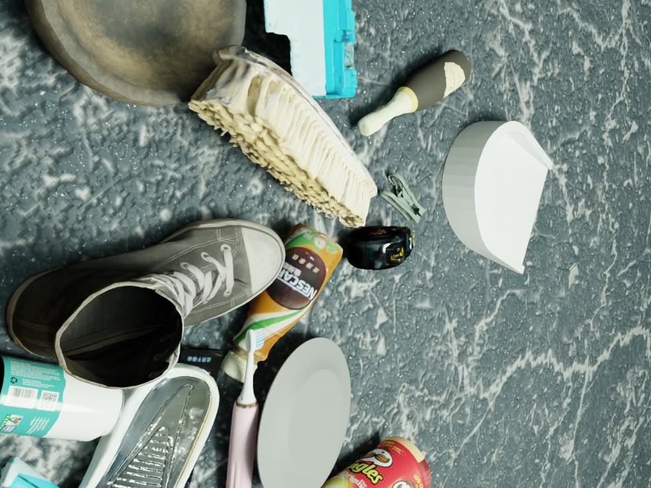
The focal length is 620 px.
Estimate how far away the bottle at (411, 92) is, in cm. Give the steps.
Edge pixels: (360, 133), (467, 58)
Real size across the view ≈ 15.4 cm
Apparent size = √((467 - 360)² + (133 - 58)²) = 131 px
Depth = focal length · real size / apparent size = 620 · 15.4 / 131 = 72.9 cm
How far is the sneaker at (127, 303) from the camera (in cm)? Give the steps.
Edge pixels: (9, 335), (284, 245)
Real size across the view ≈ 23.5 cm
Apparent size = √((284 - 9)² + (335 - 245)²) = 289 px
Depth = focal length · real size / apparent size = 620 · 23.5 / 289 = 50.4 cm
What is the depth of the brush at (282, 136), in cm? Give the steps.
Edge pixels: (213, 58), (376, 193)
Real size across the view ≈ 19.1 cm
Apparent size = √((376 - 213)² + (193 - 58)²) = 212 px
Depth = focal length · real size / apparent size = 620 · 19.1 / 212 = 55.9 cm
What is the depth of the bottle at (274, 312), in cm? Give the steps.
Edge pixels: (322, 233), (235, 379)
Real size across the view ≈ 17.3 cm
Apparent size = √((322 - 235)² + (379 - 233)²) = 170 px
Depth = focal length · real size / apparent size = 620 · 17.3 / 170 = 63.1 cm
